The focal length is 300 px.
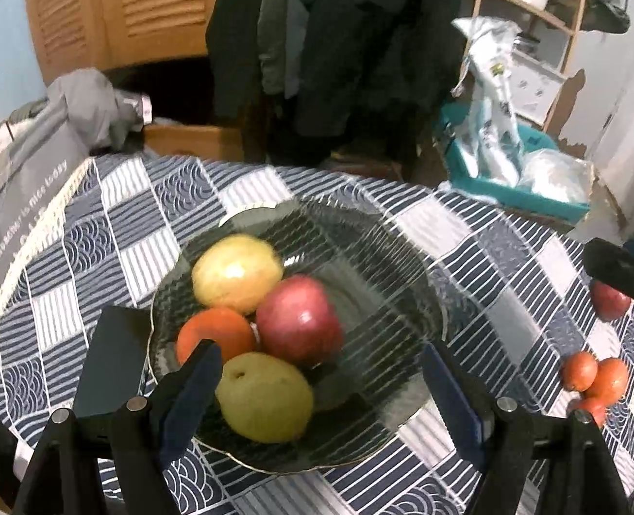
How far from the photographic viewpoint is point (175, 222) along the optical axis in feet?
1.085

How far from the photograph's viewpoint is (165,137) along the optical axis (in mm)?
719

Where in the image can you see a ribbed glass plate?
(370, 270)

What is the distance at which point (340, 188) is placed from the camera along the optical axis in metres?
0.351

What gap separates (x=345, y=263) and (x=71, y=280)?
0.334 metres

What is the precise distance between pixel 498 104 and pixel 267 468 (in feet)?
1.957

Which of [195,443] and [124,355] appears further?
[124,355]

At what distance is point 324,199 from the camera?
13.48 inches

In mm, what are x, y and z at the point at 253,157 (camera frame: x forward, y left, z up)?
(781, 176, 279)

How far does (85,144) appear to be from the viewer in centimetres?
49.9

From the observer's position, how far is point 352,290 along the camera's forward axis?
292 mm

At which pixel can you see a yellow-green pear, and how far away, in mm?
(266, 395), 167 mm

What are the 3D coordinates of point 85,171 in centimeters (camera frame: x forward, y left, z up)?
(35.1, 36.7, 13.7)

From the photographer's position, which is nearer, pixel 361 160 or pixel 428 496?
pixel 428 496

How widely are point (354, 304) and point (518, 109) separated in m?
0.711

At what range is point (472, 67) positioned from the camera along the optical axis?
1.228 feet

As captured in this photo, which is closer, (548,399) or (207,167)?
(548,399)

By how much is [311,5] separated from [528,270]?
50.1 cm

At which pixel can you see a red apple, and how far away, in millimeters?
[298,321], 204 millimeters

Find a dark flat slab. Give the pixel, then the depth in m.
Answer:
(109, 362), 0.222 m

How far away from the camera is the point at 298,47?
40.4cm

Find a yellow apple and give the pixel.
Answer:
[235, 272]
